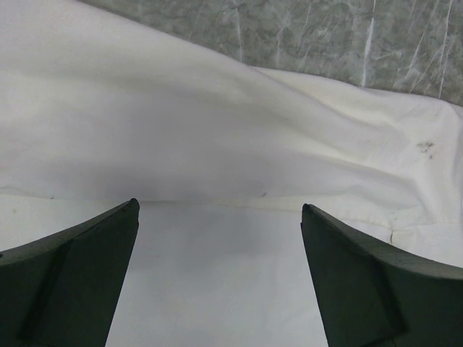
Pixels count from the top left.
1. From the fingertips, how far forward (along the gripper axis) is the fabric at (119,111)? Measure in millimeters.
Close to 71 millimeters.
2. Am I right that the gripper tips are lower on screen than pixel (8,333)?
No.
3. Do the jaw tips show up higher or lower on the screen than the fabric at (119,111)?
The jaw tips are lower in the 2D image.
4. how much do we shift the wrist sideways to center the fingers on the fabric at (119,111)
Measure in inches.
My estimate is 2.7 inches to the left.
